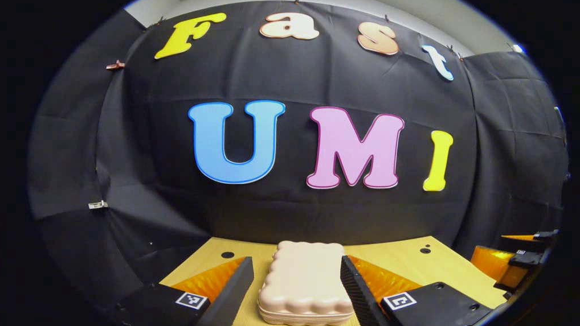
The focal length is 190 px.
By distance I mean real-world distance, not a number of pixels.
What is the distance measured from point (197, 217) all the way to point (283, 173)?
44.9cm

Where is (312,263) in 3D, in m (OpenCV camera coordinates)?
(0.056, 0.295, 0.405)

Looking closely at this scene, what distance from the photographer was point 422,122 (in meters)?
0.576

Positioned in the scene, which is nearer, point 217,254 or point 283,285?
point 283,285

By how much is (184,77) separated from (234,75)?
23.1 centimetres

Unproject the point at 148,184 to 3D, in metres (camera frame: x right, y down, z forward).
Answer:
(-0.650, 0.096, 0.644)

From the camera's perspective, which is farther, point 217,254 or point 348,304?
point 217,254

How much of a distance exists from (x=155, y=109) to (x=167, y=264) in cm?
75.6

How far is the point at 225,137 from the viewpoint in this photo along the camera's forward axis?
60.9cm

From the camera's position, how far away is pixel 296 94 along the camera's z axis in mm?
586

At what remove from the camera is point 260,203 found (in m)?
0.668

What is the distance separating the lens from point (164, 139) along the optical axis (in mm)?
613

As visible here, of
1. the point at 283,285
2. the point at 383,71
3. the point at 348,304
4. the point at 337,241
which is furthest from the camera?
the point at 337,241

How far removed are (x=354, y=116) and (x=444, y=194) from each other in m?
0.603

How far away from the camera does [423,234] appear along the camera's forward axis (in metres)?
0.665

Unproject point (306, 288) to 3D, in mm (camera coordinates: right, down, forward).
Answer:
(31, 300, 299)

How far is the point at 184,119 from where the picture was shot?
1.967 ft

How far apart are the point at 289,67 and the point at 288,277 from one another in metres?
0.725

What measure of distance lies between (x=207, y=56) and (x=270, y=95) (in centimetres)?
35.8

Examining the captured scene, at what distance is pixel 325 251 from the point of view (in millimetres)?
468

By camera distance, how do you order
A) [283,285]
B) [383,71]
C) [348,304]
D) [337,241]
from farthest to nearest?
[337,241]
[383,71]
[283,285]
[348,304]

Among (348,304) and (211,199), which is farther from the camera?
(211,199)

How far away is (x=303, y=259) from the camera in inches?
16.78
